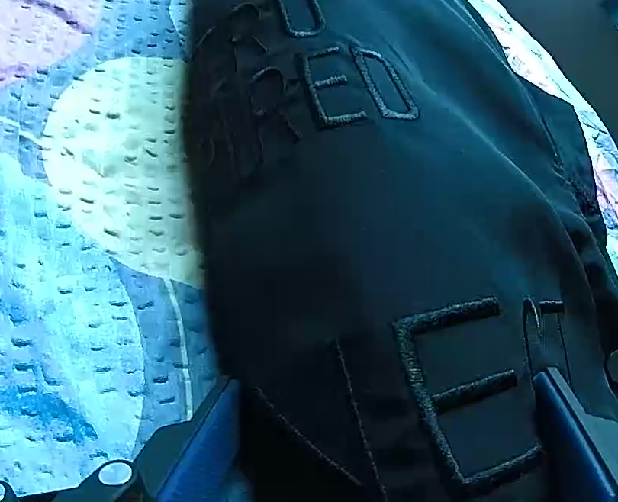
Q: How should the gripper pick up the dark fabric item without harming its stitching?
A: Gently pinch a loose fold
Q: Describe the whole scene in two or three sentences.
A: A black garment with dark embroidered letters lies on a puckered cloth patterned in blue, pale yellow-green and pink. Two blue-and-black gripper fingers reach in from the bottom edge of the view, close to the large lettering.
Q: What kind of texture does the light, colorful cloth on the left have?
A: A puckered, crinkled texture
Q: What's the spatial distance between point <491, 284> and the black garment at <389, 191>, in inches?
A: About 1.3 in.
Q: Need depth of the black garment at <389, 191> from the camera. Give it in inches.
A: Roughly 4.3 in from the viewpoint.
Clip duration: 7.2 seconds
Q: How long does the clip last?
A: 7.2 seconds
